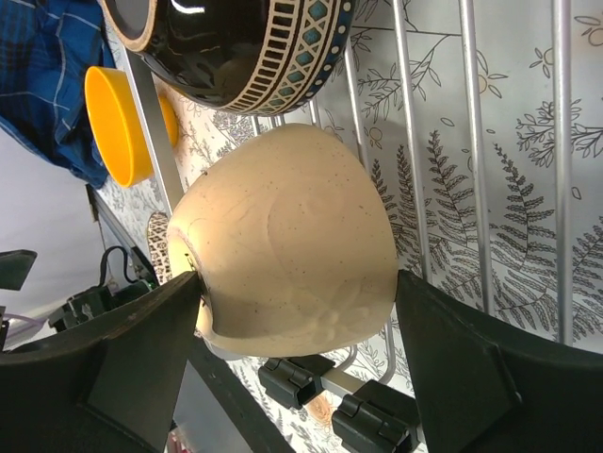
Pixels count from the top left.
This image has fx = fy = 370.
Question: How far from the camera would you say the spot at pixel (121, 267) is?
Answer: 0.72 meters

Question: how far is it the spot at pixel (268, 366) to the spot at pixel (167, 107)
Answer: 0.28 meters

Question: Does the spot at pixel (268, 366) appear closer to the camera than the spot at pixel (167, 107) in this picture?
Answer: Yes

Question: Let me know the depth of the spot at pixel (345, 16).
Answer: 0.12 meters

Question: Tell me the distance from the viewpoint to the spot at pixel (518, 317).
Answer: 0.17 meters

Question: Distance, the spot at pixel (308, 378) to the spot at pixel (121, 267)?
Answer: 0.65 meters

